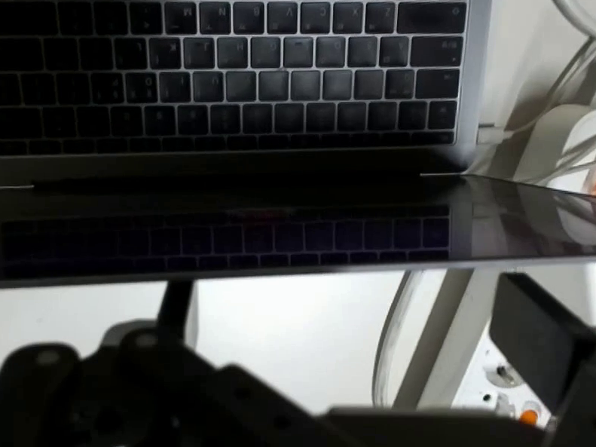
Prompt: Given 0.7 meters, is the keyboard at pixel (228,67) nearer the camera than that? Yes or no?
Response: Yes.

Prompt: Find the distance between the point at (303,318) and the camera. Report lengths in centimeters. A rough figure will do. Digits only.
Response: 38

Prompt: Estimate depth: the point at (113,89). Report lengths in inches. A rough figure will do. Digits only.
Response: 12

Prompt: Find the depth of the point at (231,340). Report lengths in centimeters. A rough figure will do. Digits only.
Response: 37

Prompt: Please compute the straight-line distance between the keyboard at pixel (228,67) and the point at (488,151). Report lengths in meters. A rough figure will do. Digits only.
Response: 0.17

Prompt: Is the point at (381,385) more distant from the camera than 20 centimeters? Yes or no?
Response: Yes.

